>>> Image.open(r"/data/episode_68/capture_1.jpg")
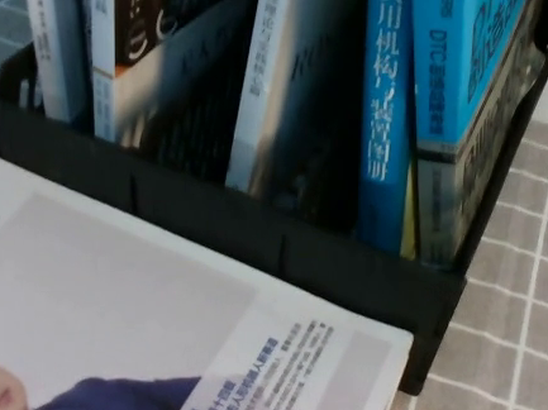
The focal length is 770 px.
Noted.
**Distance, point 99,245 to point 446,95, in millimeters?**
183

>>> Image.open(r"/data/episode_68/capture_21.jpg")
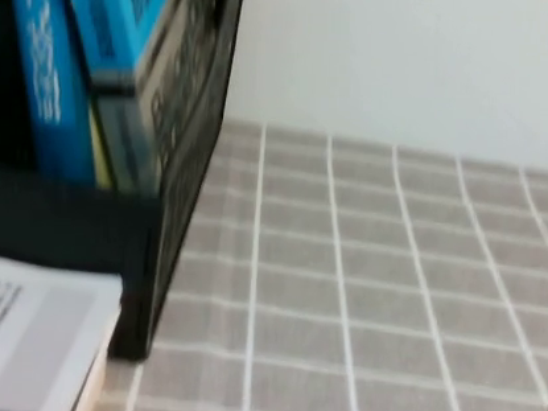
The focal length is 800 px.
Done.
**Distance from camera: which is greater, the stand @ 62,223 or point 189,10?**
point 189,10

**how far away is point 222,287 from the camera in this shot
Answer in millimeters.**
429

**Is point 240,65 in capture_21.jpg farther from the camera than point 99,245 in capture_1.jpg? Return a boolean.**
true

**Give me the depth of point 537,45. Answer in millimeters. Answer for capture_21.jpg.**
595

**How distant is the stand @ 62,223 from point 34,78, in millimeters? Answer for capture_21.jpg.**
62

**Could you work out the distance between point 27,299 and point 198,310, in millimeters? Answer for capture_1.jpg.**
77

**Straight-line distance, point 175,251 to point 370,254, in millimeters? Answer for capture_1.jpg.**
102

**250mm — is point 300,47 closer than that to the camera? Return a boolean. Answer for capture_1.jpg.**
false

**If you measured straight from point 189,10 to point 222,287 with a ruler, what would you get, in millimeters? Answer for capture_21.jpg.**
149

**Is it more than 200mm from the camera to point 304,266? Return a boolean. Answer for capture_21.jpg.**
true

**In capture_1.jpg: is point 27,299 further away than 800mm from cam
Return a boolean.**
false

